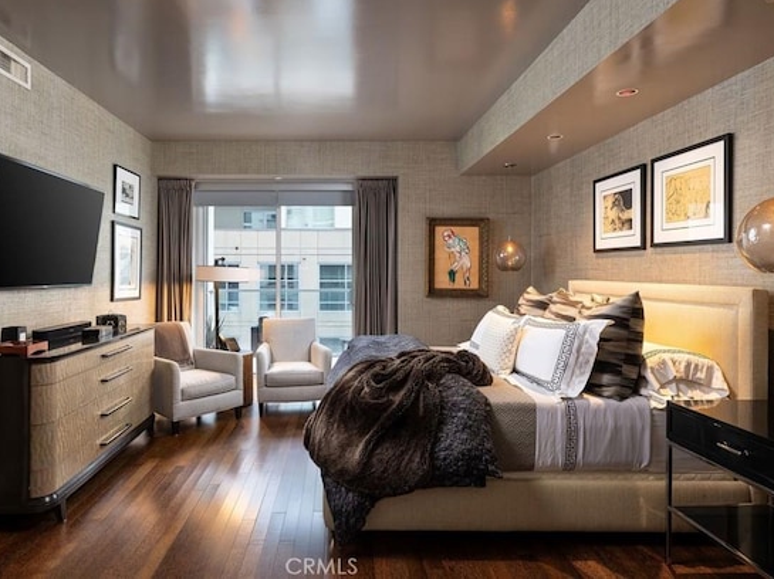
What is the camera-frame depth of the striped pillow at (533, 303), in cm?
418.8
